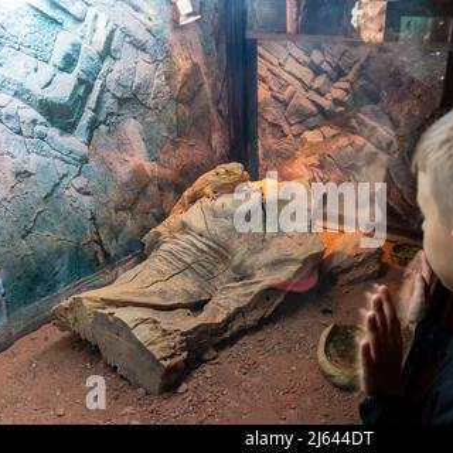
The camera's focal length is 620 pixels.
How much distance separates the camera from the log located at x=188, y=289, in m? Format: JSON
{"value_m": 0.985}
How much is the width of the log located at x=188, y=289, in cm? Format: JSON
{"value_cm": 20.2}
